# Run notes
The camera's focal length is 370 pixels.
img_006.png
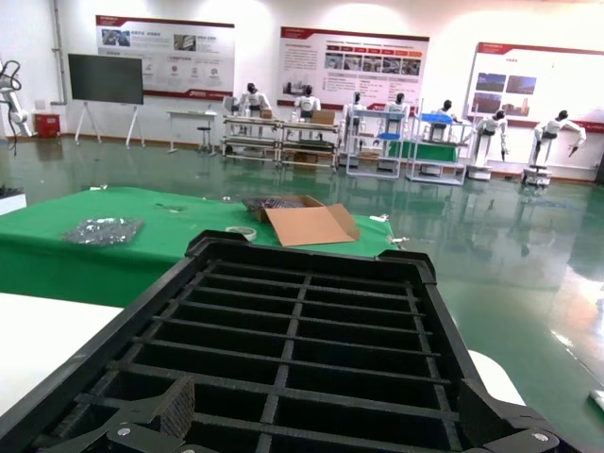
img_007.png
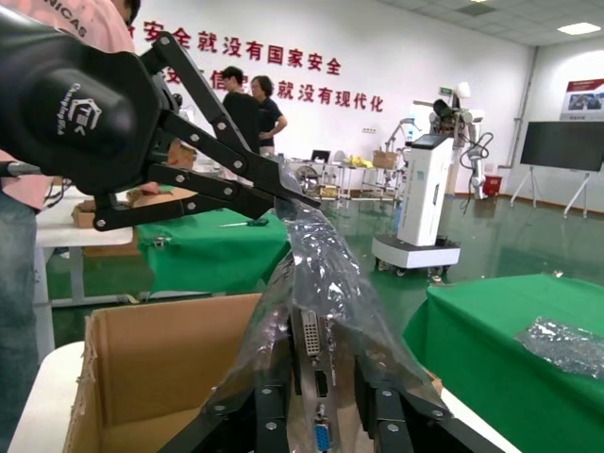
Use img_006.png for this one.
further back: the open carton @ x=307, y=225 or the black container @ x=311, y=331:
open carton
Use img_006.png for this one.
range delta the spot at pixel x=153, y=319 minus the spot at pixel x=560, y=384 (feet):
-4
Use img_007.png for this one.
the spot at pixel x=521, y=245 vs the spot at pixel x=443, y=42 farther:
spot at pixel x=443, y=42
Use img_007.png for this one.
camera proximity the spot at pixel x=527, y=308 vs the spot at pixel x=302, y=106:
spot at pixel x=527, y=308
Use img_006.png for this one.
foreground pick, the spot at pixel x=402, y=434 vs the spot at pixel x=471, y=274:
spot at pixel x=402, y=434
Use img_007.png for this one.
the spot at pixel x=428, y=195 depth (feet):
10
